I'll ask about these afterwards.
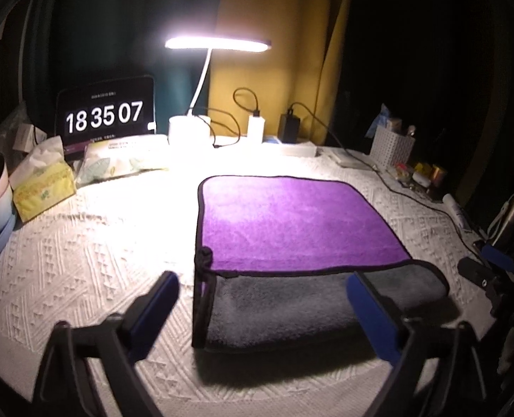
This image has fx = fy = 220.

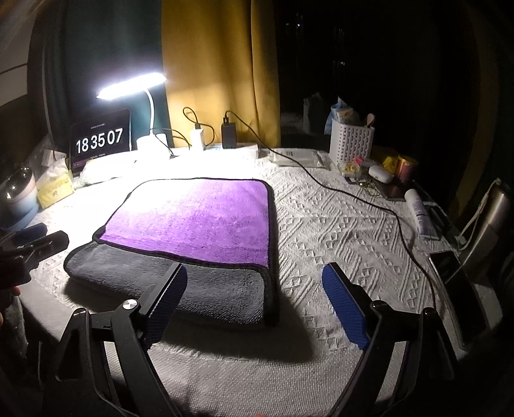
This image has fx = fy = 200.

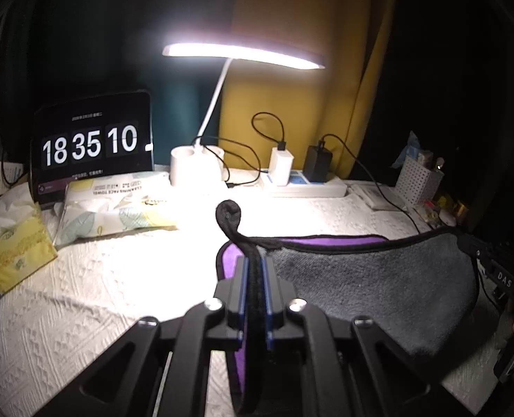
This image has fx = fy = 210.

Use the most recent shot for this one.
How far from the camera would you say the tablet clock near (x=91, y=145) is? 27.1cm
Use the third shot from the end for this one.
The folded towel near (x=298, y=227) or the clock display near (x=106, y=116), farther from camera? the clock display
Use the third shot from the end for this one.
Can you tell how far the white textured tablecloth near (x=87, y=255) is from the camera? 19.4cm
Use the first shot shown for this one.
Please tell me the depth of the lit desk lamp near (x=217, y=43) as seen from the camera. 24.5cm
